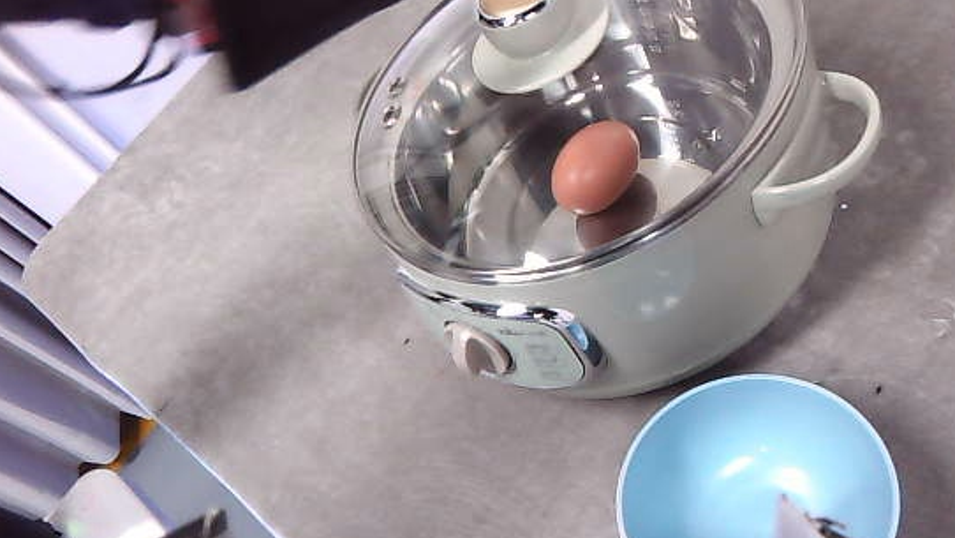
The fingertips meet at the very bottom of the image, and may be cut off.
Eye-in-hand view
the bowl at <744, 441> horizontal side vs hand ... Right.
Cam-frame gripper up/down to face the lid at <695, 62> ... Up.
the brown egg at <596, 164> left or right of hand ... Right.
the lid L-R distance from jaws ... Right by 10.3cm.
the bowl along-axis offset from the jaw tips ... 24.3cm.
the lid approach depth from the jaw tips ... 37.2cm.
